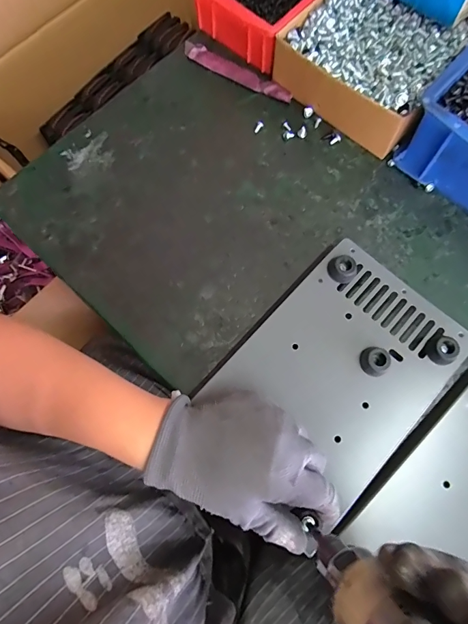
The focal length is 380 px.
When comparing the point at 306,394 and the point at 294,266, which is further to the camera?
the point at 294,266

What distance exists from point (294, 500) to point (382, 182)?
323mm

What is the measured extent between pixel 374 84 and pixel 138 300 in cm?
31.8

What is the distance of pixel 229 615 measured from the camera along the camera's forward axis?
0.38m

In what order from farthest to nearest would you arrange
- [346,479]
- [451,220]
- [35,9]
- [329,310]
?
[35,9] → [451,220] → [329,310] → [346,479]

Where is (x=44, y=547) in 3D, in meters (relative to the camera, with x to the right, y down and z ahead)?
(-0.117, 0.145, 0.236)

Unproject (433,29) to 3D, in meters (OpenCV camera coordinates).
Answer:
(0.203, -0.288, 0.389)

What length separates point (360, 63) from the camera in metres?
0.39

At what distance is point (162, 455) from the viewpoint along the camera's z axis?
259mm

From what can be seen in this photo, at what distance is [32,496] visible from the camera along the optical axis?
0.25 metres

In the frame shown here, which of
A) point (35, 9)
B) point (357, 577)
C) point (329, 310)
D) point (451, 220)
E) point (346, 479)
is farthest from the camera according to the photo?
point (35, 9)

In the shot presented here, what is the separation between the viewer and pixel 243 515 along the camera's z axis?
0.27m

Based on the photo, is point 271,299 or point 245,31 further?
point 245,31

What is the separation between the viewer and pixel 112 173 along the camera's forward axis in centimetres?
41.2

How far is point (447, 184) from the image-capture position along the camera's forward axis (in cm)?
38.4

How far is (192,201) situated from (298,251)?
0.12 metres

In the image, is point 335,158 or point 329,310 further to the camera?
point 335,158

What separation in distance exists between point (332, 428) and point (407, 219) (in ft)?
0.74

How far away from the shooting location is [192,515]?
411 mm

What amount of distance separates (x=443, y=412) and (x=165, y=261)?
28.6 centimetres

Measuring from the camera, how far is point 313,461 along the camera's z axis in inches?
10.61

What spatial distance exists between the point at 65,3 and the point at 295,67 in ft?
1.60

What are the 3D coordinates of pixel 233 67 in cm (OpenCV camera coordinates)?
(0.0, -28.1, 43.9)
